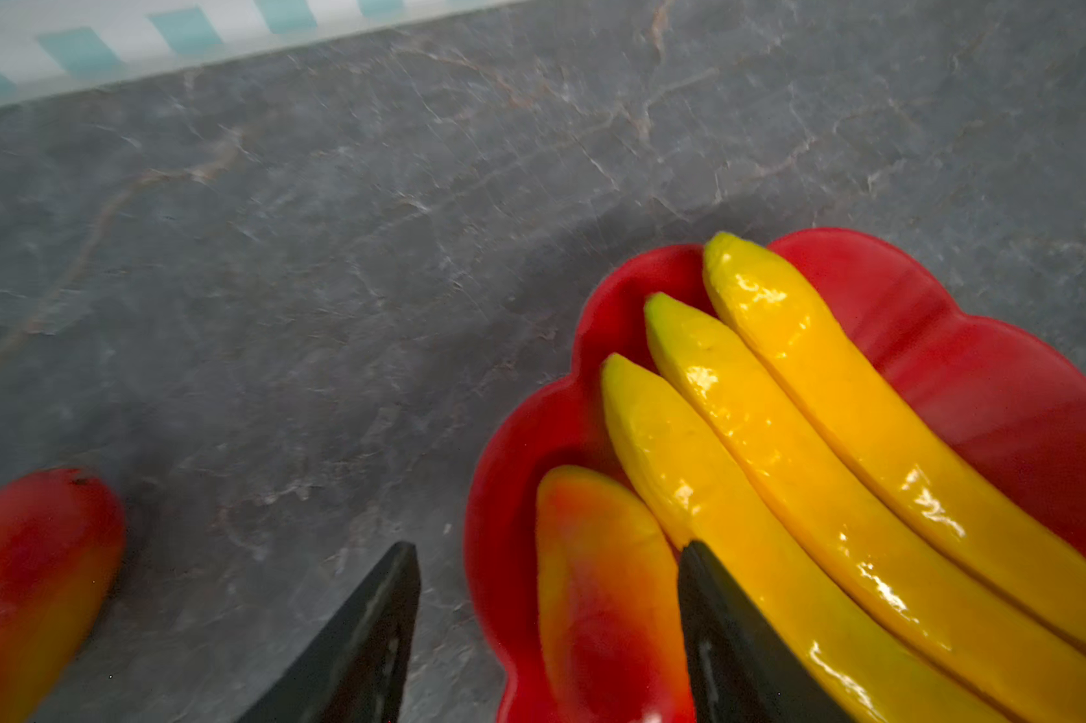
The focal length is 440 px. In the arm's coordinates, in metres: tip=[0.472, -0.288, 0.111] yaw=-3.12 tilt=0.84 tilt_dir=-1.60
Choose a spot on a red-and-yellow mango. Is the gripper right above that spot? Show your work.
Red-and-yellow mango: at (32, 562)
Spot straight below the gripper: (526, 552)
Error right in the image ≈ -0.156 m
Error up in the image ≈ -0.002 m
Image right, in the arm's axes = (cos(yaw), sin(yaw)) = (cos(-3.12), sin(-3.12)) = (-1.000, -0.022)
Image up, in the arm's axes = (-sin(yaw), cos(yaw)) = (0.022, -1.000)
Move = error right × image right + error up × image up = -0.156 × (-1.000, -0.022) + (-0.002) × (0.022, -1.000) = (0.156, 0.005) m
Target = tip + move = (0.472, -0.288) + (0.156, 0.005) = (0.628, -0.283) m
Length of the move = √(0.156² + 0.005²) = 0.156 m
Lined up (within 0.02 m)? 0.156 ≥ 0.02, so no
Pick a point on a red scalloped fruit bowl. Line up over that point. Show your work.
Red scalloped fruit bowl: at (996, 392)
Spot straight below the gripper: (526, 552)
Error right in the image ≈ 0.195 m
Error up in the image ≈ 0.054 m
Image right, in the arm's axes = (cos(yaw), sin(yaw)) = (cos(-3.12), sin(-3.12)) = (-1.000, -0.022)
Image up, in the arm's axes = (-sin(yaw), cos(yaw)) = (0.022, -1.000)
Move = error right × image right + error up × image up = 0.195 × (-1.000, -0.022) + 0.054 × (0.022, -1.000) = (-0.194, -0.058) m
Target = tip + move = (0.472, -0.288) + (-0.194, -0.058) = (0.278, -0.346) m
Length of the move = √((-0.194)² + (-0.058)²) = 0.202 m
Lined up to begin with (within 0.02 m)? 0.202 ≥ 0.02, so no
